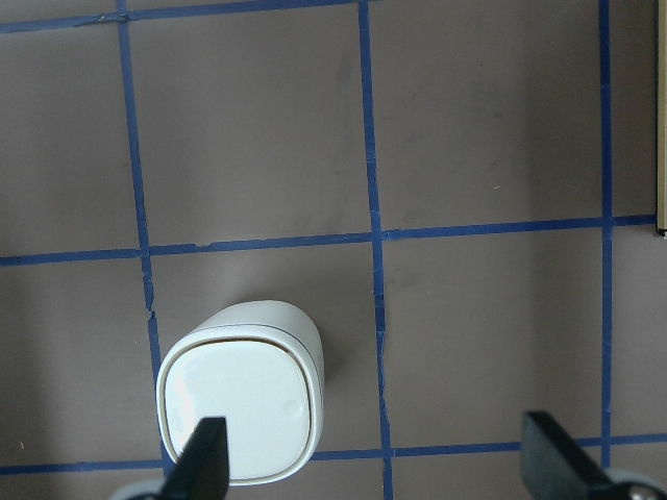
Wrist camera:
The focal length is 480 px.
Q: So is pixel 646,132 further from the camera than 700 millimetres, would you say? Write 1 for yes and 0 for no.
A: 0
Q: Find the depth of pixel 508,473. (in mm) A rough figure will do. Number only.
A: 523
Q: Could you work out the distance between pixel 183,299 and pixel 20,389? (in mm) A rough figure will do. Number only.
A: 213
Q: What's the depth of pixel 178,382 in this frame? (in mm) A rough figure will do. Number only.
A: 374
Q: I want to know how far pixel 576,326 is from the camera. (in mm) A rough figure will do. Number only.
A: 501
